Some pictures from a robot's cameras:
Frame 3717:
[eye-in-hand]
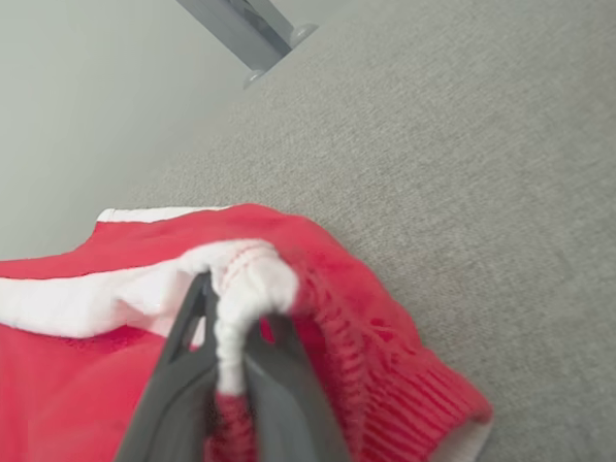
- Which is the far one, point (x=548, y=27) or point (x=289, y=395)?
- point (x=548, y=27)
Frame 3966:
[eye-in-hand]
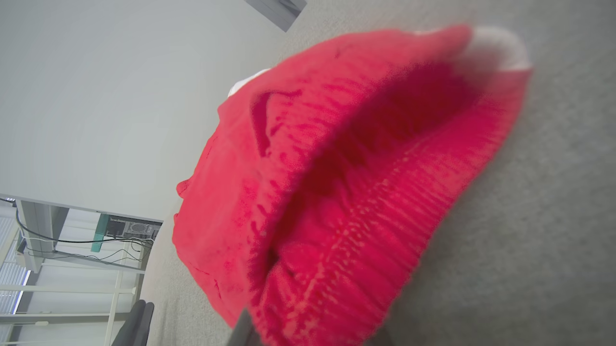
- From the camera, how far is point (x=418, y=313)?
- 7.2 cm
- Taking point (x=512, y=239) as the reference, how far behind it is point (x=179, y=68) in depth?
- 44.6 cm
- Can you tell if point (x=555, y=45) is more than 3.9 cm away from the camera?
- yes
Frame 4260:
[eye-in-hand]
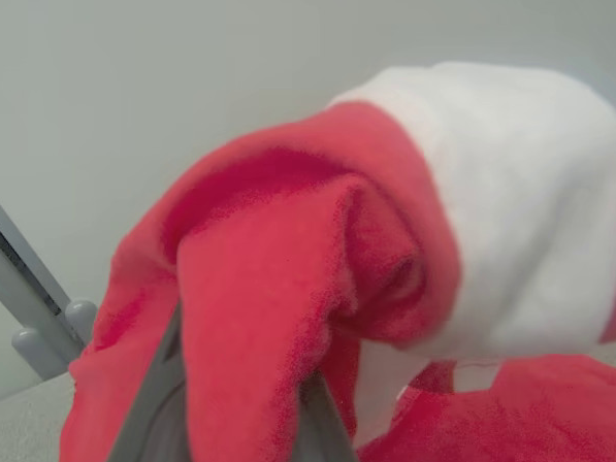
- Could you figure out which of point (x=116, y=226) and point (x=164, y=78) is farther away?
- point (x=116, y=226)
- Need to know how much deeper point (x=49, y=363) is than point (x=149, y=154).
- 8.7 cm
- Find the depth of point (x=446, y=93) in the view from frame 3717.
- 18.8 cm
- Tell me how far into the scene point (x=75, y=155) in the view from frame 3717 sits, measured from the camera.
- 61.1 cm
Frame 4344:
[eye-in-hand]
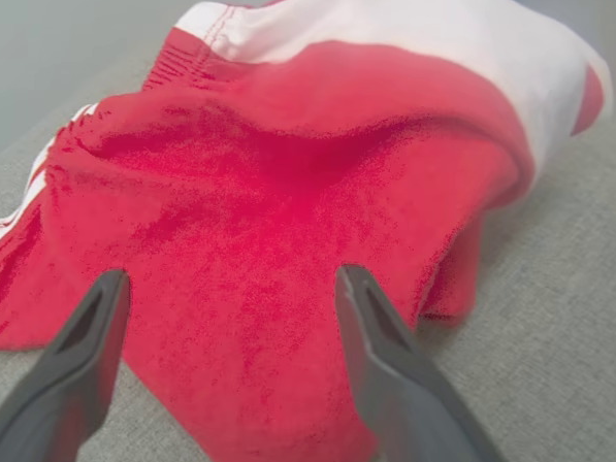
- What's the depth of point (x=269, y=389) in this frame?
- 13.5 cm
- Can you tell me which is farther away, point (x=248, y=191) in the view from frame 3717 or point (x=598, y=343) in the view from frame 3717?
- point (x=248, y=191) in the view from frame 3717
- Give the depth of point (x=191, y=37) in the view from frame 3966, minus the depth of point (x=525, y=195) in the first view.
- 31.0 cm
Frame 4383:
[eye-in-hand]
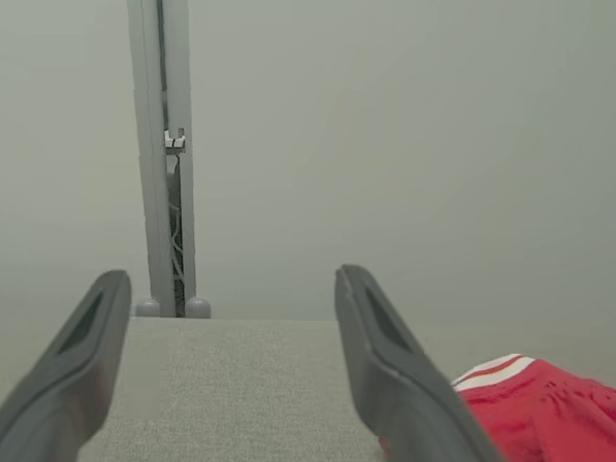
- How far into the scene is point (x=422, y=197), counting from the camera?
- 69.2 cm
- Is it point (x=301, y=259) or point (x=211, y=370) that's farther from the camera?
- point (x=301, y=259)
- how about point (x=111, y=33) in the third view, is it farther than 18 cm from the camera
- yes
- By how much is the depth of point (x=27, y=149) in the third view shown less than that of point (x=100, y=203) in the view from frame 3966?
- 24.3 cm
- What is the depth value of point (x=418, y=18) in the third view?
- 53.7 cm
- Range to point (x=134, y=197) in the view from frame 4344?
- 15.8 cm
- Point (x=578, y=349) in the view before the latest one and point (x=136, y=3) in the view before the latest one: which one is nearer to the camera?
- point (x=578, y=349) in the view before the latest one
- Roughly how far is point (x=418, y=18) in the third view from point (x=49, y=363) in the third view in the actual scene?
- 59.6 cm
